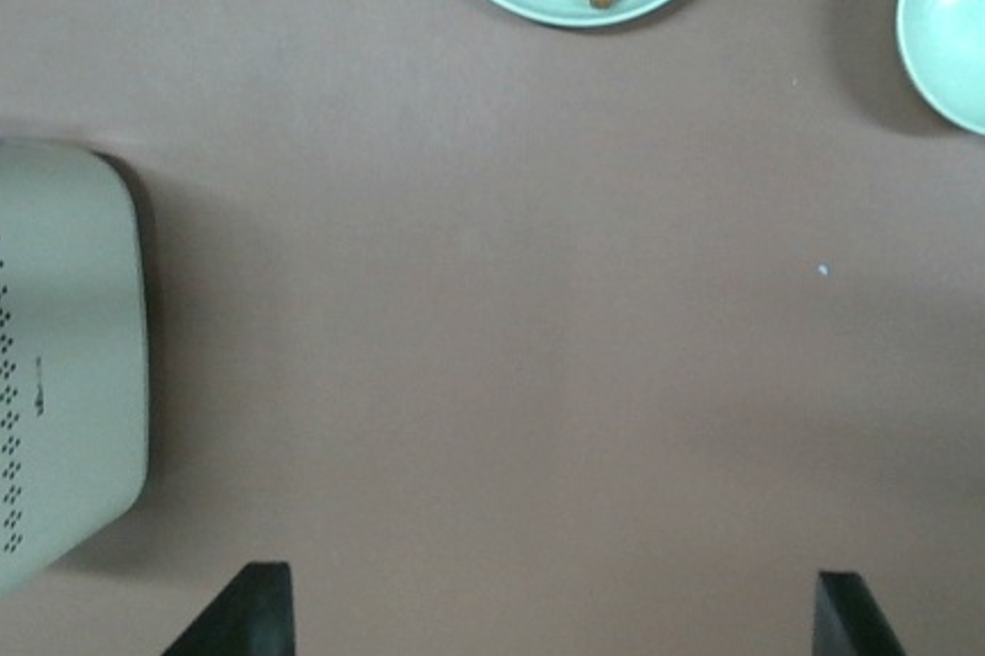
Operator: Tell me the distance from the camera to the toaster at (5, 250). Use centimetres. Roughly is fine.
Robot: approximately 44 cm
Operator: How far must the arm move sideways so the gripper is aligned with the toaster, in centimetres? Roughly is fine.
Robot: left 30 cm
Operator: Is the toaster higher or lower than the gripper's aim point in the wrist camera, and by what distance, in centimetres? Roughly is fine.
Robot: up 5 cm
